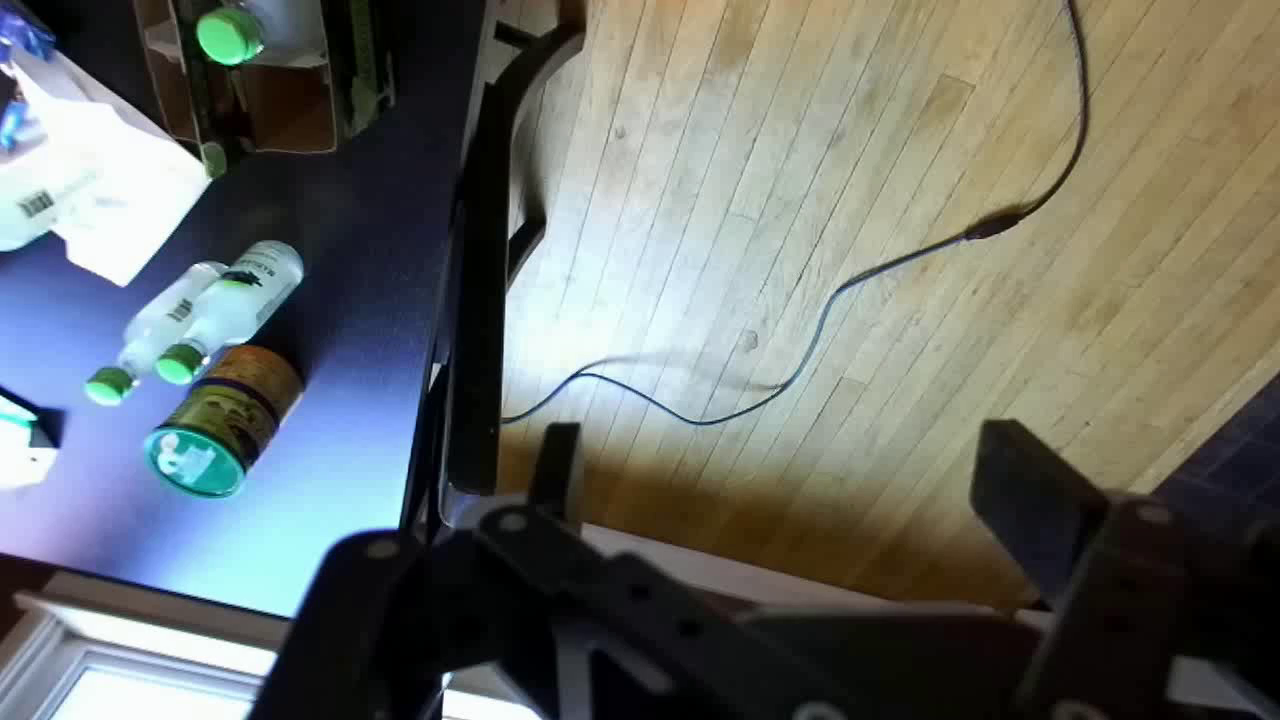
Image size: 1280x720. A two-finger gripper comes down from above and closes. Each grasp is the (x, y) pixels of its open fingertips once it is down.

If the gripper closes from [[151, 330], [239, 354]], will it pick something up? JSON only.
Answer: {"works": true}

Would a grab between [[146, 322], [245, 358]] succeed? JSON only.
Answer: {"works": true}

